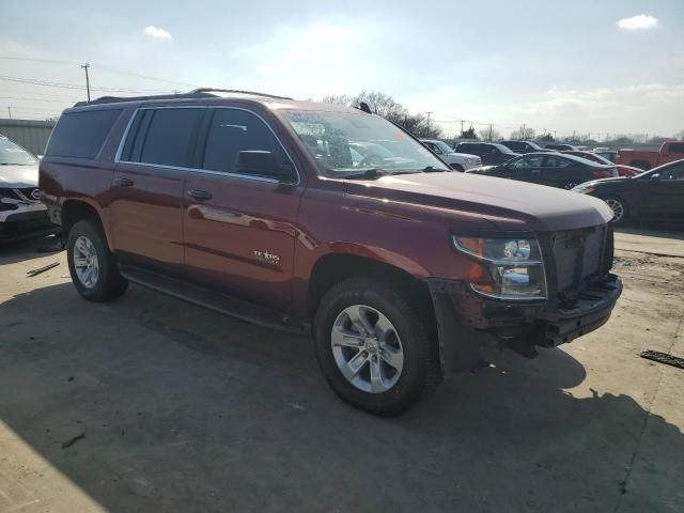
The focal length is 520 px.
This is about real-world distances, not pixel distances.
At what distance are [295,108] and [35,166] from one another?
6.45m

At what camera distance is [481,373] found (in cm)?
400

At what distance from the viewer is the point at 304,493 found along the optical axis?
2.60 metres

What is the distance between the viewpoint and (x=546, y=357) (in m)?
4.27

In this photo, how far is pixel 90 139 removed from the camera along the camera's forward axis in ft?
17.3

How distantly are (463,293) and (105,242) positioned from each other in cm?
381

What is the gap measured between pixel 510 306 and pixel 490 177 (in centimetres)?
164

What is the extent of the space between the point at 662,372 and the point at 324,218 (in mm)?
2886

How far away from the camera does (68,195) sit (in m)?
5.35

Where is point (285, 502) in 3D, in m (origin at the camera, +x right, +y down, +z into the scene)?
(-0.27, 1.19, 2.53)

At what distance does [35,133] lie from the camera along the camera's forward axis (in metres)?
27.8

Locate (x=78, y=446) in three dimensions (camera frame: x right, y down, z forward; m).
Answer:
(-1.48, 1.06, 2.93)

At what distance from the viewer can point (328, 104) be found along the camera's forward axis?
4.62m

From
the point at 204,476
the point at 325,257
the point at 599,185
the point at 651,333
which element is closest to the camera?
the point at 204,476

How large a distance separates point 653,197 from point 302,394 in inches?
385

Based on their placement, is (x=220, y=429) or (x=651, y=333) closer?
(x=220, y=429)

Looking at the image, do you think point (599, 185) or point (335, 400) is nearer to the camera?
point (335, 400)

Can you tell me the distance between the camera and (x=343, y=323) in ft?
11.0

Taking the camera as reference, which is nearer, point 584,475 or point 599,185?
point 584,475

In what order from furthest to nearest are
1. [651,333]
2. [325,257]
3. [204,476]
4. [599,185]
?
[599,185]
[651,333]
[325,257]
[204,476]

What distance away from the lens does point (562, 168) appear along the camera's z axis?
14141 mm

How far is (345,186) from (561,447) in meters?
2.02

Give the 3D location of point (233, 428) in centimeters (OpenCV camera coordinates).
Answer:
(-65, 103, 315)
